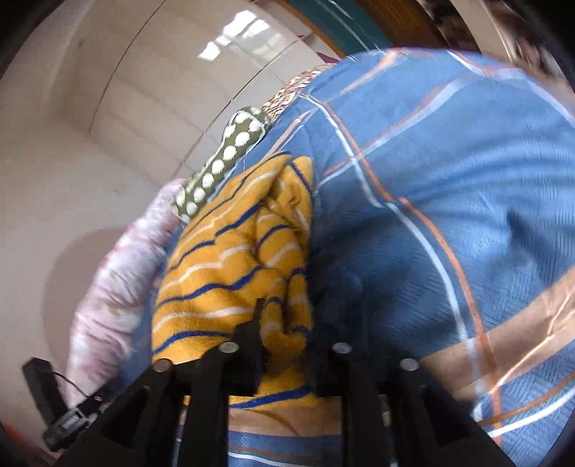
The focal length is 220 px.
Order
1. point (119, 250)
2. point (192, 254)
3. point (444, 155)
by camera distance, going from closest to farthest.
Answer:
point (444, 155) < point (192, 254) < point (119, 250)

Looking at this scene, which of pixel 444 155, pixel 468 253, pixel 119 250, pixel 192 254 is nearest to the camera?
pixel 468 253

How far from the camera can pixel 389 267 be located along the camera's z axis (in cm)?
10.3

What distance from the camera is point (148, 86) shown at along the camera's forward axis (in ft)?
4.633

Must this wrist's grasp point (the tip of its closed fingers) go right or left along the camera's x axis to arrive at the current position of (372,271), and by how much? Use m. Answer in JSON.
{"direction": "right", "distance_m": 0.046}

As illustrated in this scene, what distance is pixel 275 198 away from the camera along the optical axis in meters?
0.181

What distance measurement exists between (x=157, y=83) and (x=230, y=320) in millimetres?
2386

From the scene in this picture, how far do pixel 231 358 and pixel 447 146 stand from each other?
0.161 meters

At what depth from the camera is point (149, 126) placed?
1712mm

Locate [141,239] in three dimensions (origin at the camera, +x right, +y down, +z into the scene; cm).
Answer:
(-57.8, -3.6, 76.8)

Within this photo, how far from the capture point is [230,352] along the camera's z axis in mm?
72

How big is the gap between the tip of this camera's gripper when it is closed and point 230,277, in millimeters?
38

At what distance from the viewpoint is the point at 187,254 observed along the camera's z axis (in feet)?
0.580

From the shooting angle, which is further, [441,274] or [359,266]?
[359,266]

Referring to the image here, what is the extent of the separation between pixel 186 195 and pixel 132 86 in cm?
202.4

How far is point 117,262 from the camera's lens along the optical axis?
65.1cm

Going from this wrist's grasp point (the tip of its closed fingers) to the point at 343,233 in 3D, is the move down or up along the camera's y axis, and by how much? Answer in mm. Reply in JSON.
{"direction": "up", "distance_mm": 46}

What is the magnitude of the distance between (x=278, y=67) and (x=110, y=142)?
1.979 metres

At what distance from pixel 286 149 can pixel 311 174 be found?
0.504ft

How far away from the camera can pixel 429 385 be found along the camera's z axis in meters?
0.049

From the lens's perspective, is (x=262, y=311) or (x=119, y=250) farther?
(x=119, y=250)

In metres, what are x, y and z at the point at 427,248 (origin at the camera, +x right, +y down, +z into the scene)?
(0.069, 0.000, 0.090)

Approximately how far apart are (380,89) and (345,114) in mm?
59

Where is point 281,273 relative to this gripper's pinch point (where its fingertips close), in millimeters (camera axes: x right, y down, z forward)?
(-3, -22, 0)

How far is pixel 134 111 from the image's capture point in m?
1.558

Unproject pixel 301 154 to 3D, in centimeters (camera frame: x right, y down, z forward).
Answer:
(2.4, -12.5, 27.5)

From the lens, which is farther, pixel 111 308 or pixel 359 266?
pixel 111 308
